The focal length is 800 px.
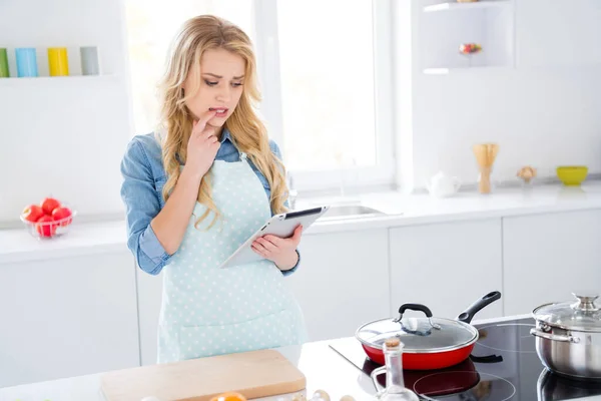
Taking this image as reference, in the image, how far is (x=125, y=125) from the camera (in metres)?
3.59

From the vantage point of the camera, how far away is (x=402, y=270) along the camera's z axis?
132 inches

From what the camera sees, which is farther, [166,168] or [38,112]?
[38,112]

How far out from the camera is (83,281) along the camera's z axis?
9.85 ft

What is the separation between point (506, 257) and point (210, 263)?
1.88 m

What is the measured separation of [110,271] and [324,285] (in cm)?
85

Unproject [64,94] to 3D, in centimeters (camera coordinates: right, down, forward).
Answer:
(-103, -46, 350)

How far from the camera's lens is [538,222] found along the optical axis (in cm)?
351

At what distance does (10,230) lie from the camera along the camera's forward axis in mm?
3447

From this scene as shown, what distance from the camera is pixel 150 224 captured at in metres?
1.93

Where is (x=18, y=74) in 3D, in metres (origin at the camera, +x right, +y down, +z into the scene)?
(-1.16, -0.52, 3.29)

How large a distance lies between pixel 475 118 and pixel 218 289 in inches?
96.8

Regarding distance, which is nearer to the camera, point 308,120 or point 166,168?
point 166,168

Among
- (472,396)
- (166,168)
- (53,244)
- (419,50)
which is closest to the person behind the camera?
(472,396)

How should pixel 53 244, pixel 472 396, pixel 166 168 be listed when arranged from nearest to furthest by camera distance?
pixel 472 396
pixel 166 168
pixel 53 244

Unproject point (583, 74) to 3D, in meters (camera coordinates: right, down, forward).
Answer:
(1.47, -0.65, 4.17)

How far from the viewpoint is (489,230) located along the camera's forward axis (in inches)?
136

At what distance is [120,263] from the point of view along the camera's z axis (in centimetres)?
303

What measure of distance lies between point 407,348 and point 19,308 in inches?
72.8

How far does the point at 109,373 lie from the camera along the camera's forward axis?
1.64 metres

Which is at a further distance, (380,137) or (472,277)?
(380,137)

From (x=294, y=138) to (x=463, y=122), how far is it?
2.83 feet

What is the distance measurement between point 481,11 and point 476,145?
667mm
